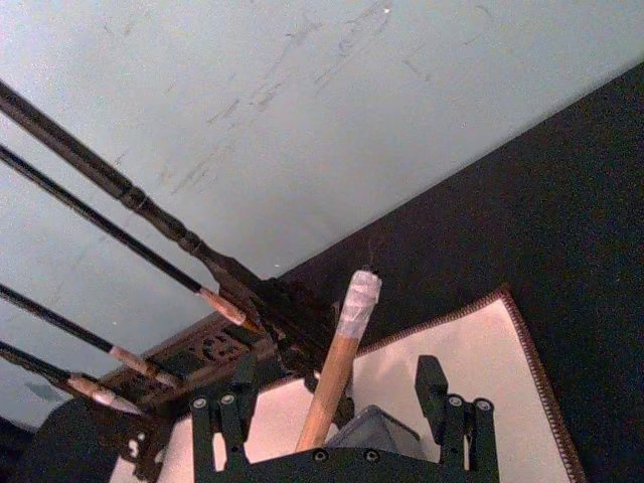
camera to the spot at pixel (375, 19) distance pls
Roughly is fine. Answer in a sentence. From the viewpoint of this photo, the spot at pixel (375, 19) is 12 in away.
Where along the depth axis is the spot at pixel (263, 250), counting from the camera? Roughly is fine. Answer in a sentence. In this image, the depth of the spot at pixel (263, 250) is roughly 18 in.
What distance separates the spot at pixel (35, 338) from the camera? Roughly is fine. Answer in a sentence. The spot at pixel (35, 338) appears at a camera distance of 25 in.
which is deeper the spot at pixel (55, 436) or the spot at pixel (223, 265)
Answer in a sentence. As for the spot at pixel (55, 436) and the spot at pixel (223, 265), the farther away is the spot at pixel (55, 436).
